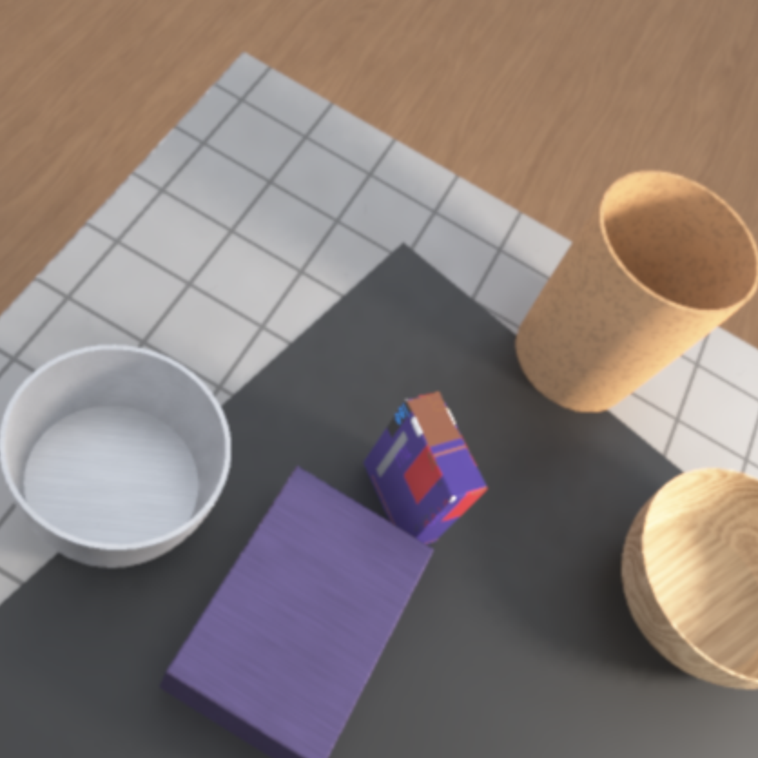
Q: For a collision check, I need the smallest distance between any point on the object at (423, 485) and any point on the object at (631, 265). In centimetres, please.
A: 10 centimeters
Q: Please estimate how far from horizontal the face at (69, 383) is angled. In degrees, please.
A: 81 degrees
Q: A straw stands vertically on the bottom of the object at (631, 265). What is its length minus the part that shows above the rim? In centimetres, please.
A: 11 centimeters
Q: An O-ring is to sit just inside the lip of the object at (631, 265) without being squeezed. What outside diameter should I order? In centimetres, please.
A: 9 centimeters
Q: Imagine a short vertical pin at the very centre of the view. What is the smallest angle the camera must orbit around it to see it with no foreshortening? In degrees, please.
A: 55 degrees
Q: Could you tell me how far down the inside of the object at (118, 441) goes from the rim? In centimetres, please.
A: 4 centimeters
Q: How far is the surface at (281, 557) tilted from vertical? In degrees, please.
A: 90 degrees
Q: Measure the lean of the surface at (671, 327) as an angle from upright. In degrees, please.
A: 2 degrees
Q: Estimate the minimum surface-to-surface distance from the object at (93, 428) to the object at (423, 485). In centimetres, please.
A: 8 centimeters
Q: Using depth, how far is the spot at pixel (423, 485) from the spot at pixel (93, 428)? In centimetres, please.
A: 17 centimeters
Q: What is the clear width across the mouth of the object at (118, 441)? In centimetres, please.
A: 10 centimeters
